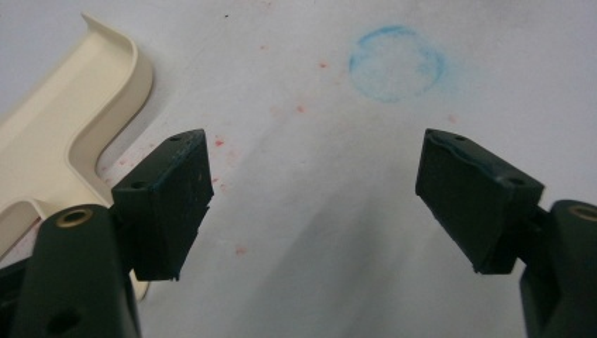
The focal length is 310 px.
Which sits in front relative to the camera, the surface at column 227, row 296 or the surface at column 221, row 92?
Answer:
the surface at column 227, row 296
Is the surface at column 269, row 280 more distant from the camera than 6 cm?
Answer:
yes
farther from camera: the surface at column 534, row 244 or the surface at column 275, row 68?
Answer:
the surface at column 275, row 68
